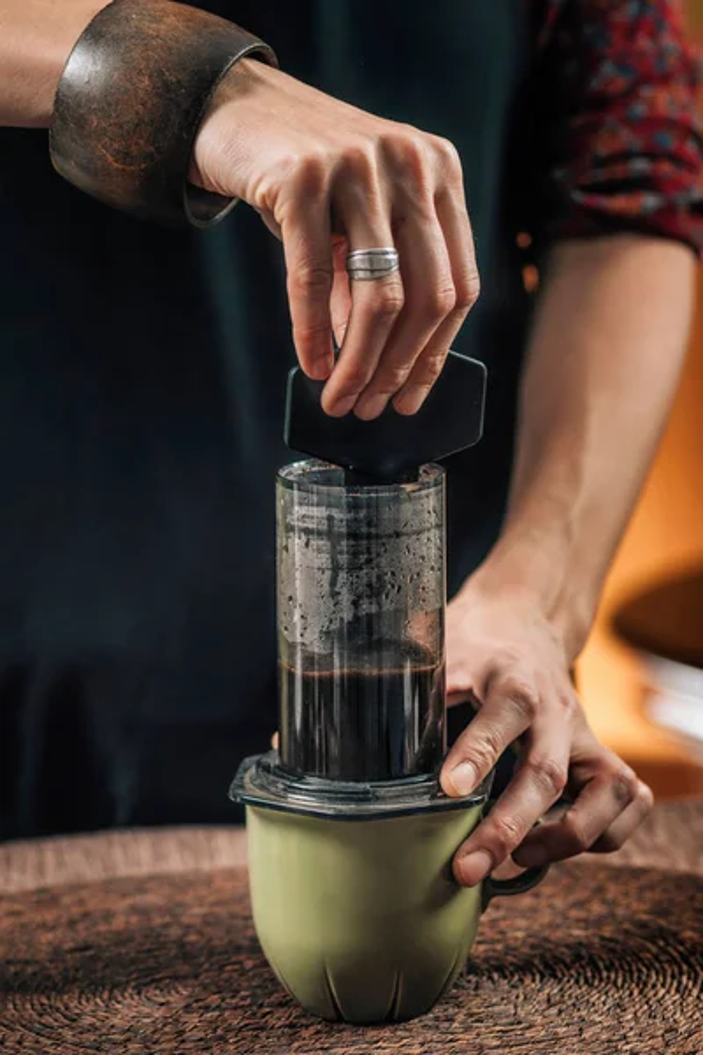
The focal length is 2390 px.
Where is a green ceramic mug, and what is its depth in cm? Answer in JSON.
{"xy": [366, 909], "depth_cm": 90.8}
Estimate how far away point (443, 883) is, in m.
0.92
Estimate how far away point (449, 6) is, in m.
1.19
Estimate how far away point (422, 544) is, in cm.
91.0
